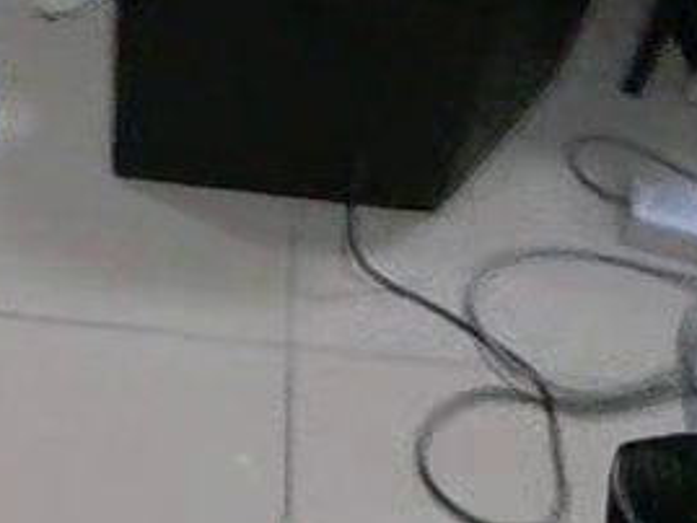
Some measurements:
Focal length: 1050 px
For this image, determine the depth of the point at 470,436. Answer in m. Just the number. 0.986
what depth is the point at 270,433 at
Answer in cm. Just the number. 94.8
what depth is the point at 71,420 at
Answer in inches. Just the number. 36.1
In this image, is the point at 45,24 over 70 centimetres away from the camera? Yes.
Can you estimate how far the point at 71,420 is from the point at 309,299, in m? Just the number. 0.278
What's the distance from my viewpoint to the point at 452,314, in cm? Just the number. 108.9
